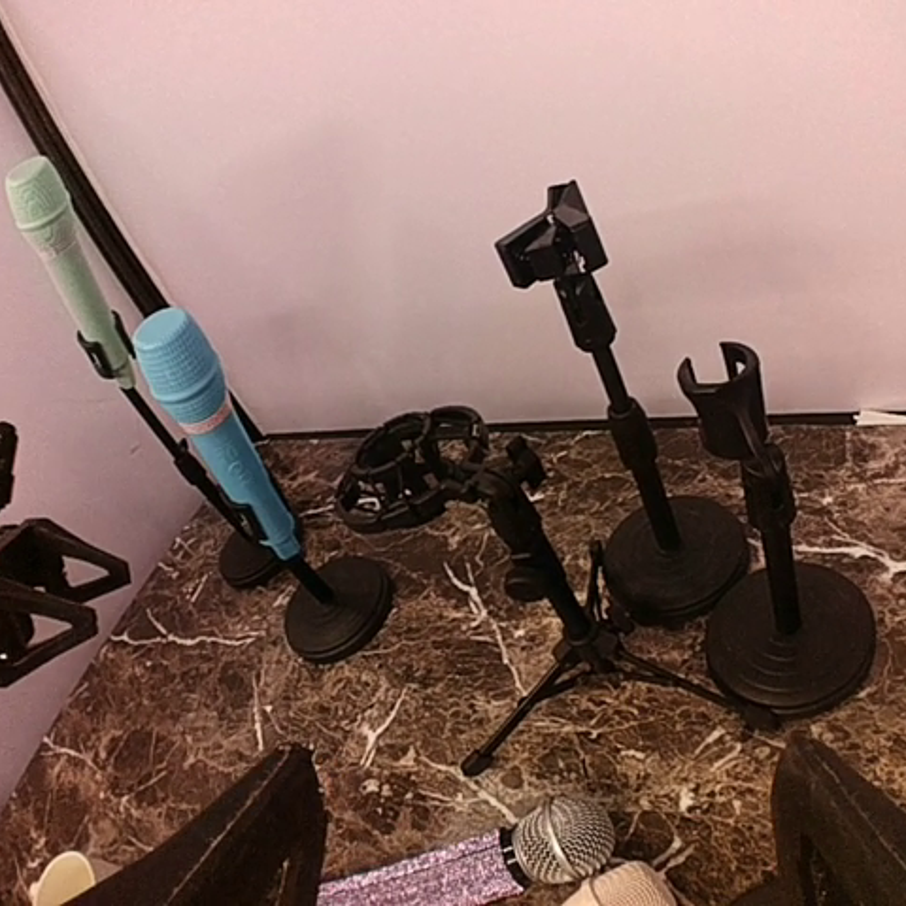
**Quick one: lateral offset from the jaws to the stand at <793, 627>?**
Best guess: 15.0cm to the right.

**How far does the TCP still need to travel forward to reach the level of the stand at <793, 627>?**
22.4cm forward.

